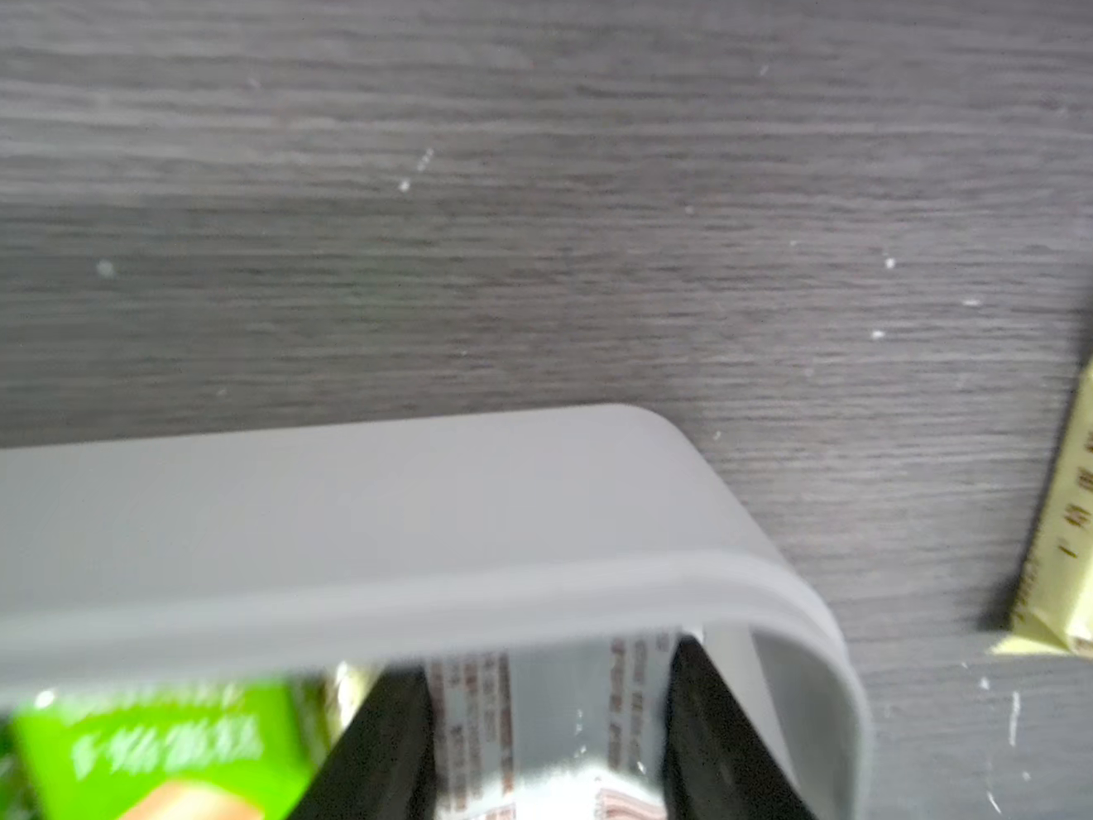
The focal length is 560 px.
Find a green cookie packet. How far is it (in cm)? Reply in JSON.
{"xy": [178, 751], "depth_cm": 8.4}
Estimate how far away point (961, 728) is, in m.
0.14
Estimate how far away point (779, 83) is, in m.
0.10
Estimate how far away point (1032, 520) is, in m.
0.13
